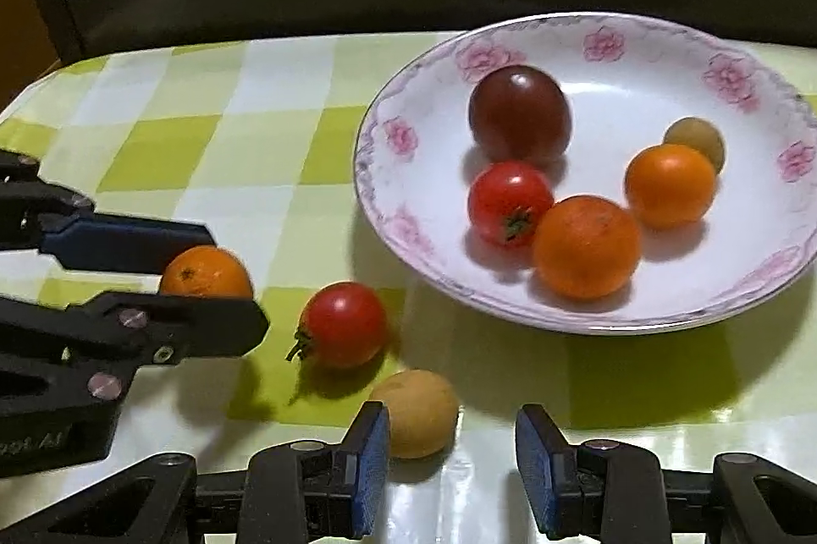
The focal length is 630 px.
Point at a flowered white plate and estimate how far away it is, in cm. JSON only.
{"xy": [786, 178], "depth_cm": 21.7}
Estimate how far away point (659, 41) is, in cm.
27.0
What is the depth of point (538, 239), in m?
0.198
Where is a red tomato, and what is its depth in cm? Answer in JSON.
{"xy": [344, 324], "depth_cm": 19.2}
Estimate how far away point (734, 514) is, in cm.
7.4
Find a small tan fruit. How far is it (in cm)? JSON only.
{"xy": [416, 413], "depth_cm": 16.8}
